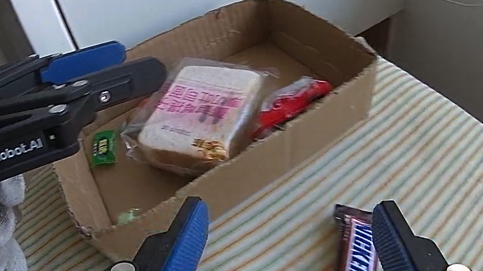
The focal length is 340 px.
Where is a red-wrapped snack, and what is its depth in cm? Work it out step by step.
Location: (294, 103)
Opposite edges: (257, 122), (324, 80)
Size in pixels = √((324 − 257)² + (122 − 80)²) = 79 px
True size ≈ 5.6 cm
Depth = focal length × true size / size in pixels = 340 × 5.6 / 79 = 24.1 cm
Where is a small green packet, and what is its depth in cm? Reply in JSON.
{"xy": [104, 149], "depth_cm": 26.9}
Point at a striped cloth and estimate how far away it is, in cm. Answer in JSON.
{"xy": [477, 212], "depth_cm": 22.6}
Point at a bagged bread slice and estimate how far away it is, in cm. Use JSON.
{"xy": [200, 116], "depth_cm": 25.2}
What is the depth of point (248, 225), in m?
0.23
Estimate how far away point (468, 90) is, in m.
0.63
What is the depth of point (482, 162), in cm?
25.6
